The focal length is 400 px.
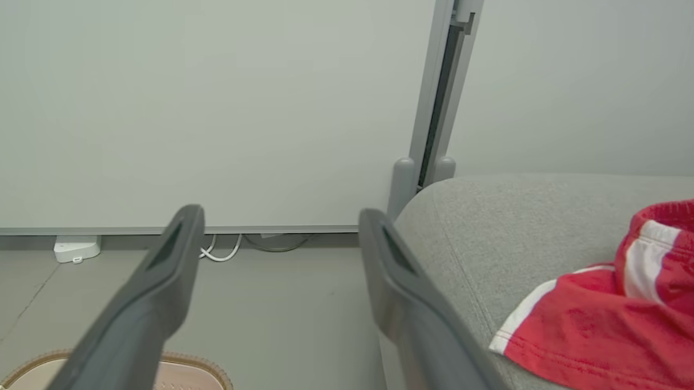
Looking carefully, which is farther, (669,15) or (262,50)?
(669,15)

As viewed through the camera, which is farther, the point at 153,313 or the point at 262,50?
the point at 262,50

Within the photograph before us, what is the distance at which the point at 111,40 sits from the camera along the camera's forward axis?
23.10 inches

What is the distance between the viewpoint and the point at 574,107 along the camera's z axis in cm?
77.5

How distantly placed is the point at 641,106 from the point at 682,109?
0.275ft

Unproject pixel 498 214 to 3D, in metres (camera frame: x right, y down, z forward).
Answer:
(0.156, 0.020, 0.440)

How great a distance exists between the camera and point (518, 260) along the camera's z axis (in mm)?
374

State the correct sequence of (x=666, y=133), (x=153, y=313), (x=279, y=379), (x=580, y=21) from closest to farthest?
(x=153, y=313)
(x=279, y=379)
(x=580, y=21)
(x=666, y=133)

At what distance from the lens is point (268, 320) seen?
0.722 metres

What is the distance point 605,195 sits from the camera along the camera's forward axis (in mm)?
474

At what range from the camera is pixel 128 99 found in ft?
2.108

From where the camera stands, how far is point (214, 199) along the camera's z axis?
0.776 metres

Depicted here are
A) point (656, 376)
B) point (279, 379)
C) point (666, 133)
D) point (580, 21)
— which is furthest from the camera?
point (666, 133)

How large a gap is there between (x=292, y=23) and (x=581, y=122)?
56.3cm

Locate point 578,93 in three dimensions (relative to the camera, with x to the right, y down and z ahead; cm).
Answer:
(40.7, -18.1, 76.0)

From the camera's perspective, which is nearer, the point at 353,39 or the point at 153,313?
the point at 153,313

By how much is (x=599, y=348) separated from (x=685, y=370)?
0.044m

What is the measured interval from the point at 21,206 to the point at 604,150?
1.188m

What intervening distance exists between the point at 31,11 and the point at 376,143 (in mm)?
624

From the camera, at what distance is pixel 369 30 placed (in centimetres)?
64.8

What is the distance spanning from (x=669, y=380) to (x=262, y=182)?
647 millimetres

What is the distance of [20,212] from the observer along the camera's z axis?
72.6 cm

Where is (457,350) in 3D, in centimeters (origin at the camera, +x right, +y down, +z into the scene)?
(1.9, 2.7, 7.0)
